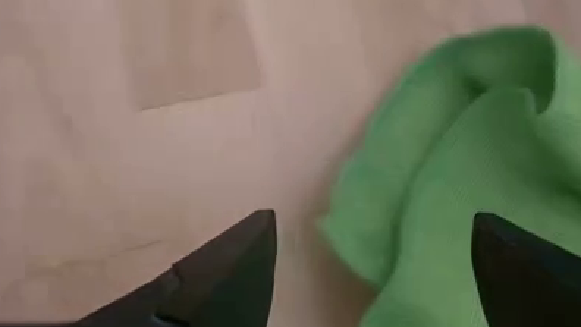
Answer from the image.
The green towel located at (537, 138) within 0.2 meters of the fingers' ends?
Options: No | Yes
Yes

